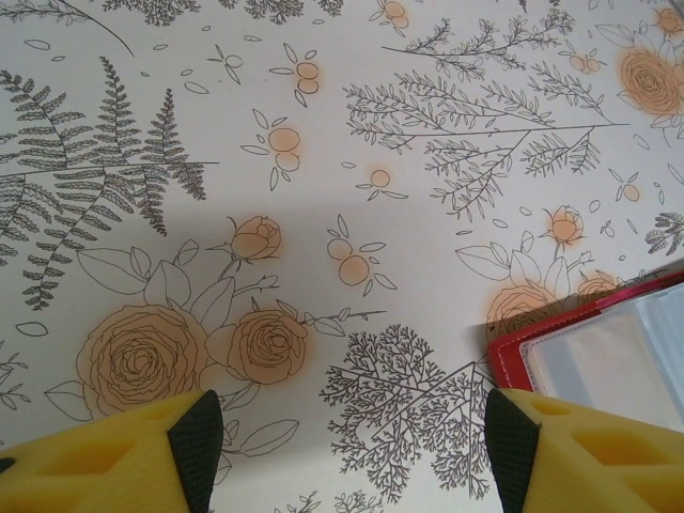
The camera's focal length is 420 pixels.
In this image, the red card holder at column 507, row 362 sits on the gripper's right.
The red card holder at column 507, row 362 sits 157 millimeters from the camera.
